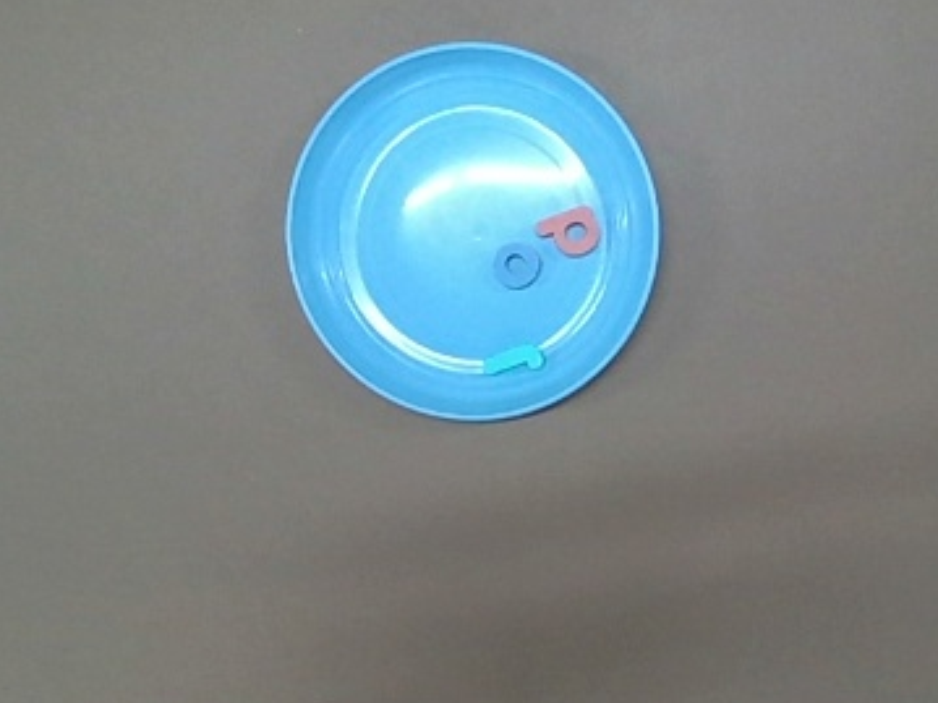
the blue plate measured width = 198 mm
the blue plate depth estimate = 550 mm
